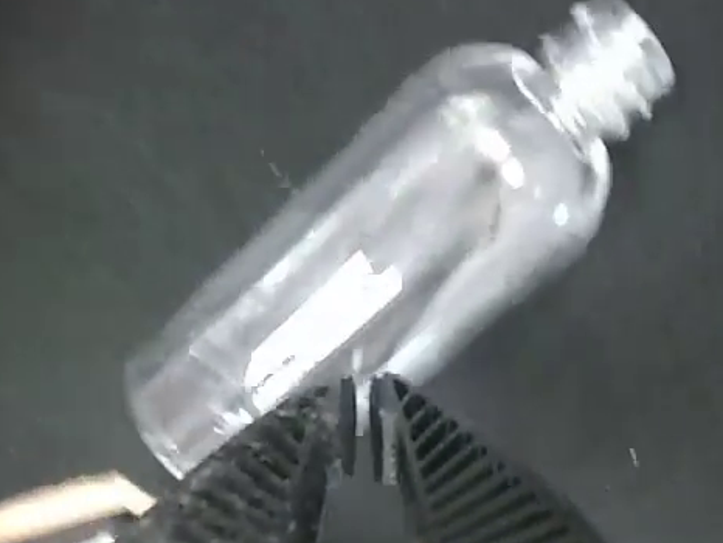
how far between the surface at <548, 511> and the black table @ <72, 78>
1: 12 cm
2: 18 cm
1: 12 cm

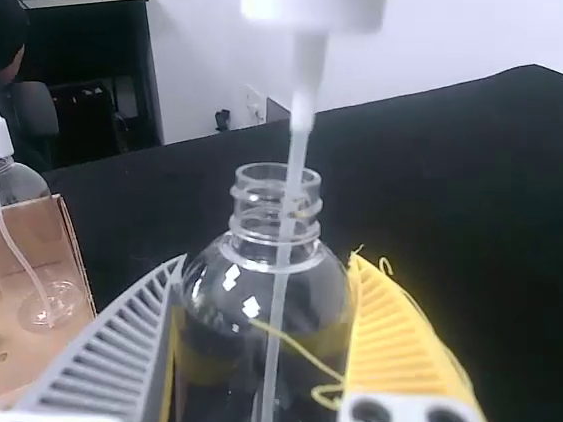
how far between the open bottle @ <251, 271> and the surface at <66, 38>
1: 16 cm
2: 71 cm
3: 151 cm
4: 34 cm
3: 151 cm

